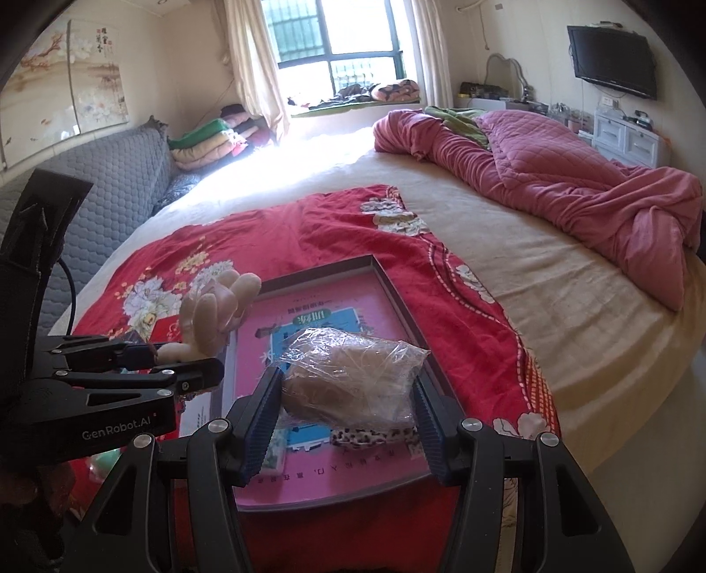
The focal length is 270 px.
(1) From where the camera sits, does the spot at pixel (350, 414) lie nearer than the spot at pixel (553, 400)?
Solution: Yes
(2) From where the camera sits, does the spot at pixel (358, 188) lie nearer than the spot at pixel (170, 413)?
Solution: No
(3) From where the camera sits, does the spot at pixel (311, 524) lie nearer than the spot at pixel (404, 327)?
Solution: Yes
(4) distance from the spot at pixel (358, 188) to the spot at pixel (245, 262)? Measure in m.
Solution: Roughly 0.361 m
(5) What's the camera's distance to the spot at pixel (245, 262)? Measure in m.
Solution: Roughly 0.514 m
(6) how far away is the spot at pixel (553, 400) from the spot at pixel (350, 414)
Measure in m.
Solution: Roughly 0.237 m
